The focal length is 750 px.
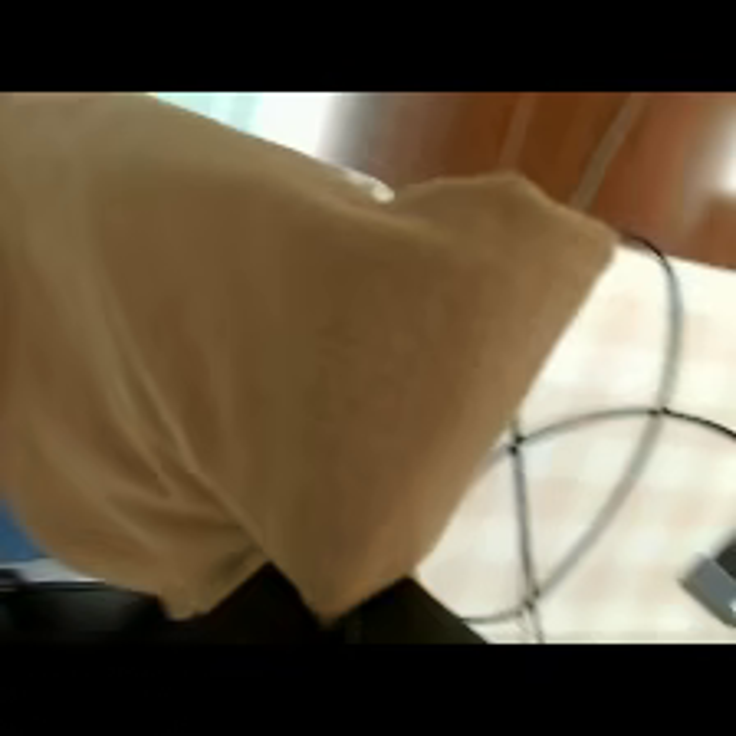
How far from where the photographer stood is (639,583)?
0.63 meters

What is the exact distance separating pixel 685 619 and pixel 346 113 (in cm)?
51.3

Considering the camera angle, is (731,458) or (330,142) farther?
(731,458)

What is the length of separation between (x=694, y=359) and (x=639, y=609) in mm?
212

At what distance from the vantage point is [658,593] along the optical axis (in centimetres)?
63.8

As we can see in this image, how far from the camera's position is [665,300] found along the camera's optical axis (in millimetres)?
568

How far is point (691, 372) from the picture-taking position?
1.956 ft

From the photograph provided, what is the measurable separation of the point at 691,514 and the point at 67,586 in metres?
0.50

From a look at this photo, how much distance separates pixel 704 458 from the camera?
623 millimetres

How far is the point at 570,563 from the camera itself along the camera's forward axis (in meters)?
0.59

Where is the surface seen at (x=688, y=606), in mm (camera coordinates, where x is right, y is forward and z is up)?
(319, 656, -171)

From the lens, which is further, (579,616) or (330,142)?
(579,616)

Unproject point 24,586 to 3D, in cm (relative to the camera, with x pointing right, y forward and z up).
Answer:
(-16.5, 42.3, -9.9)

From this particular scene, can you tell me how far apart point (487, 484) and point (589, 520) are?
0.352 ft

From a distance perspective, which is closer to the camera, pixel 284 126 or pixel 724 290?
pixel 284 126

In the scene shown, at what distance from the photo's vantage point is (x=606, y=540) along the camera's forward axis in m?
0.60

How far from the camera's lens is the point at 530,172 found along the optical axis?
505 millimetres

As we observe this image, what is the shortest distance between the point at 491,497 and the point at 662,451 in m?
0.16

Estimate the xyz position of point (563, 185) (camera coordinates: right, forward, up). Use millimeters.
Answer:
(167, 518, 154)

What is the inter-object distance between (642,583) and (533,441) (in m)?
0.18

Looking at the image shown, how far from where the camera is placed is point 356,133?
1.490 ft
